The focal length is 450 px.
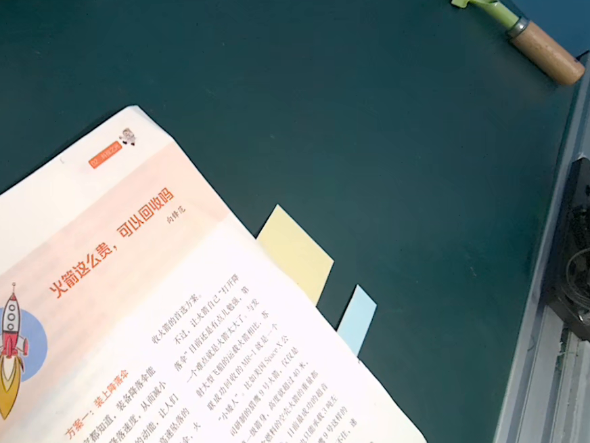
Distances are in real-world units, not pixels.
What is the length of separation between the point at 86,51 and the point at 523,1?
0.563 metres

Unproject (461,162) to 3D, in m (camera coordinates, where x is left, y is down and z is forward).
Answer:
(-0.123, -0.043, 0.428)

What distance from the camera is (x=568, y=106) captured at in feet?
1.934

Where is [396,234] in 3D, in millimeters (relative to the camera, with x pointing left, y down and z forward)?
(-62, 9, 344)

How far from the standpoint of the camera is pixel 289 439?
9.07 inches

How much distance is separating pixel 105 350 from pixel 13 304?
4.4 cm

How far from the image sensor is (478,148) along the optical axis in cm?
45.1

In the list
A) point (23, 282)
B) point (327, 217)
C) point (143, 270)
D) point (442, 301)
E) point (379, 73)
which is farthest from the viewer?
point (379, 73)

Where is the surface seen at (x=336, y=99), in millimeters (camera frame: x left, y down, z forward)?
(-24, -81, 354)

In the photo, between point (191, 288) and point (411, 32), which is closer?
point (191, 288)

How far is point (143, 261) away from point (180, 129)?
8.1cm

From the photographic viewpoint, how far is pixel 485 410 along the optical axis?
0.340 m

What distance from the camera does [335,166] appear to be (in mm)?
330

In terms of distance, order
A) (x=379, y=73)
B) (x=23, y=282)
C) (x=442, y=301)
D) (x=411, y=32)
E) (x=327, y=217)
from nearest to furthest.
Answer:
(x=23, y=282)
(x=327, y=217)
(x=442, y=301)
(x=379, y=73)
(x=411, y=32)

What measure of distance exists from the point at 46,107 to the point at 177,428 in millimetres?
158

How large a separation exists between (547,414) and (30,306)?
0.363 m

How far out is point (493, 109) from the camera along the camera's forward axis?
492 millimetres

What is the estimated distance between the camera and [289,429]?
232 mm

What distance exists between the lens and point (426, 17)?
18.80 inches

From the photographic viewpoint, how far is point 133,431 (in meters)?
0.179

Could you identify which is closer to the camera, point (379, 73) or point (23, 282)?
point (23, 282)

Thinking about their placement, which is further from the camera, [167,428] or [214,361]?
[214,361]

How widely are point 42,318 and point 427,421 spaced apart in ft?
0.767
